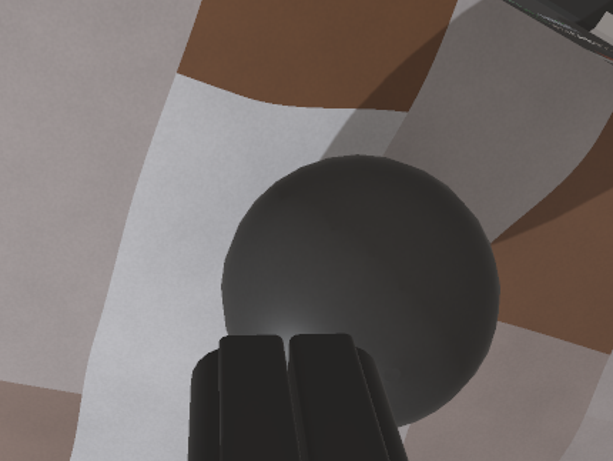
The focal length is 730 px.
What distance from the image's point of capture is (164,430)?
20.0cm

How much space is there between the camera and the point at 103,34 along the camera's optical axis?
0.15 meters

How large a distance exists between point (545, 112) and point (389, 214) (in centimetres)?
6.4

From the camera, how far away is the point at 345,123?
0.17m

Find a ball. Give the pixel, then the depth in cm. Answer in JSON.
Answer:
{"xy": [369, 274], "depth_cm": 12.7}

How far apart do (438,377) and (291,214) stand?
3.9 cm

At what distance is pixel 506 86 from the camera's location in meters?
0.17

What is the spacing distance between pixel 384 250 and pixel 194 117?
0.06 metres

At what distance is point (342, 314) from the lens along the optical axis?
0.13 metres

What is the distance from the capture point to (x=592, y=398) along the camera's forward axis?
0.22 metres

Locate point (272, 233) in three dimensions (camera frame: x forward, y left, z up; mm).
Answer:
(136, 6, -1)

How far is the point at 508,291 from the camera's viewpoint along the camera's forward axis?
0.645ft

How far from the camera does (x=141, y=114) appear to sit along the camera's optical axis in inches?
6.31

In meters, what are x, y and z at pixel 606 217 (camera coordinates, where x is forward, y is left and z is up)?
(0.191, -0.075, 0.003)
